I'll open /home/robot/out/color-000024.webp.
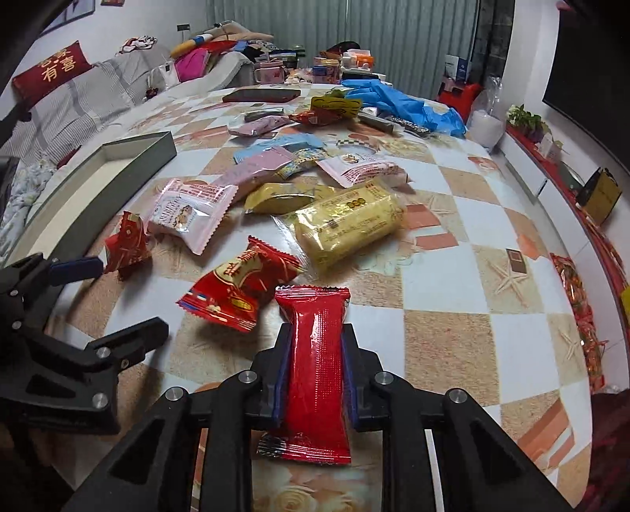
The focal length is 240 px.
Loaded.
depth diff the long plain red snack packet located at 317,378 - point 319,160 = -123 mm.
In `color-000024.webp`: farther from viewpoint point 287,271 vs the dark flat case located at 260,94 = The dark flat case located at 260,94.
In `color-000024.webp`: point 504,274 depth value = 152 mm.
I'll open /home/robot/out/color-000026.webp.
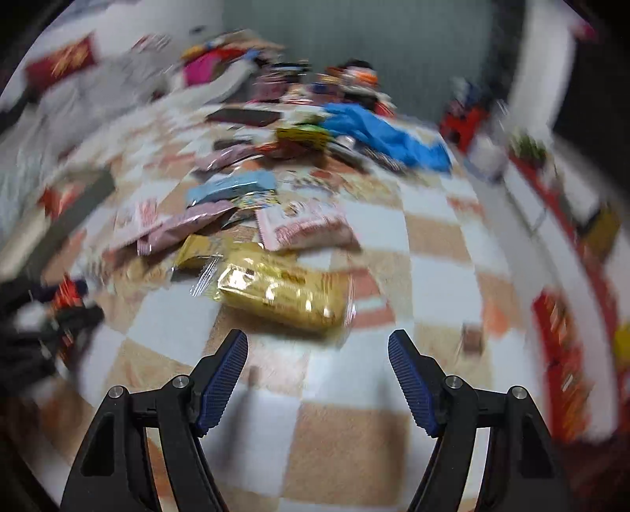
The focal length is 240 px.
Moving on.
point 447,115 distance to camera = 2116 mm.
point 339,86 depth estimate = 856 mm.
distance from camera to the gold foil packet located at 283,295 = 138 mm.
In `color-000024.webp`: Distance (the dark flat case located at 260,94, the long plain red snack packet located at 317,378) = 512 mm.
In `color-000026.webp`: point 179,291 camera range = 157 mm.
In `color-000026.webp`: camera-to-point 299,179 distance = 258 mm.
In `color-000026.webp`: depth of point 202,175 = 257 mm.
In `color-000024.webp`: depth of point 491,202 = 205 mm.
